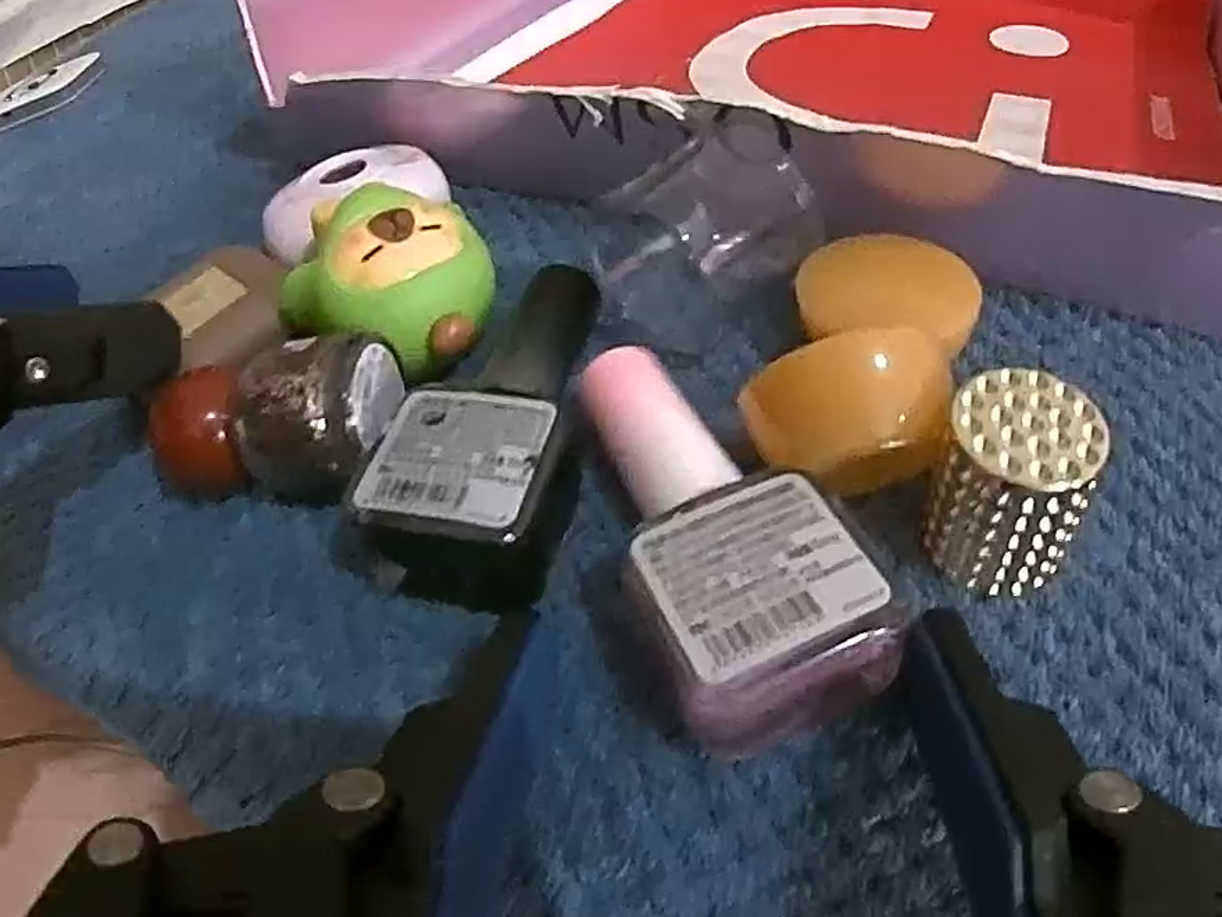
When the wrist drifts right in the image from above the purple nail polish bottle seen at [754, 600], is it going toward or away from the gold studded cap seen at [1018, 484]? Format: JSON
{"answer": "toward"}

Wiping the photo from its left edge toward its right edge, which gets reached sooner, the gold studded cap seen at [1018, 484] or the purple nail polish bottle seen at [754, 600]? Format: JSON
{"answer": "the purple nail polish bottle"}

